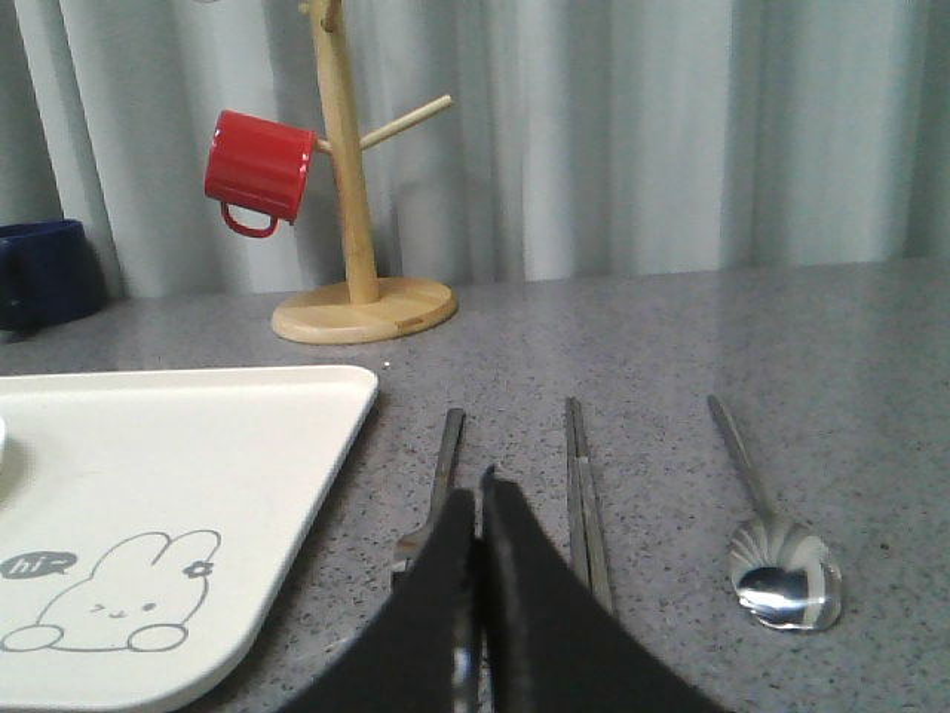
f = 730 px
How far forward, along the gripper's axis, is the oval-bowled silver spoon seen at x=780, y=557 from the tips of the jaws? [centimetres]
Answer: I'd say 12.1 cm.
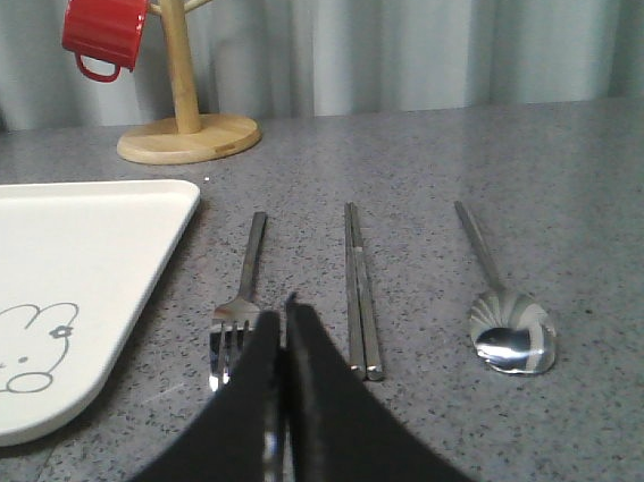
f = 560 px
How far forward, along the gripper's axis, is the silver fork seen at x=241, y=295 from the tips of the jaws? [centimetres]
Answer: I'd say 17.2 cm.
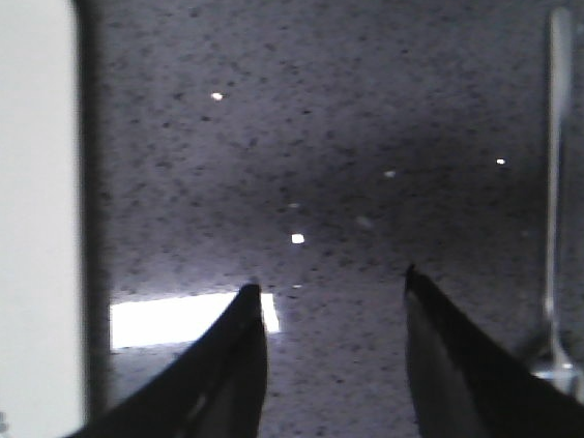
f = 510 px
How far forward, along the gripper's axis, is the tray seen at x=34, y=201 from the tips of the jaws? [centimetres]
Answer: I'd say 8.8 cm.
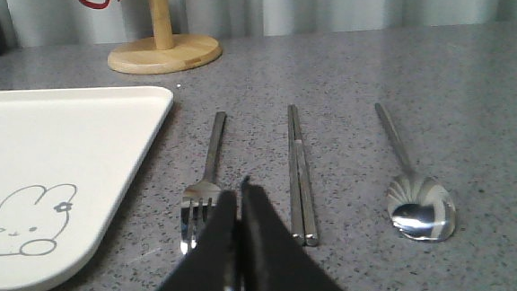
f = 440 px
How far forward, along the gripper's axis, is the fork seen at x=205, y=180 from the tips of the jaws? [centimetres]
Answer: I'd say 16.6 cm.
